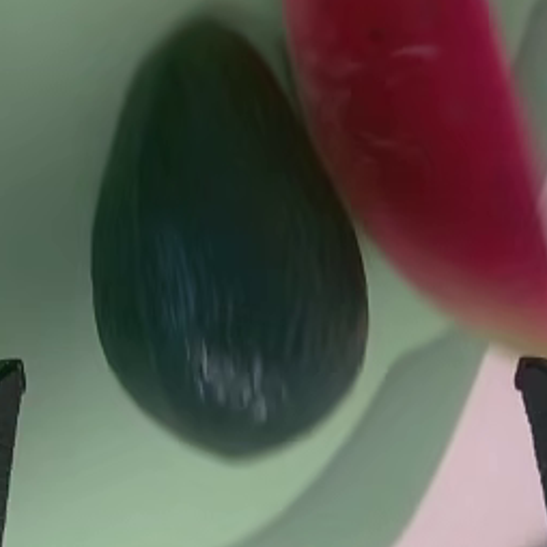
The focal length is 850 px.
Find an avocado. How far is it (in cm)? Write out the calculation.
Pixel: (229, 274)
Opposite edges: (94, 303), (332, 187)
Span in the image = √((332 − 94)² + (303 − 187)²) = 265 px
Real span ≈ 6.1 cm
Depth = focal length × real span ÷ span in the image = 850 × 6.1 ÷ 265 = 19.6 cm
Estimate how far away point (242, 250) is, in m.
0.180
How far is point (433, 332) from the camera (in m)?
0.228
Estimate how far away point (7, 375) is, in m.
0.123
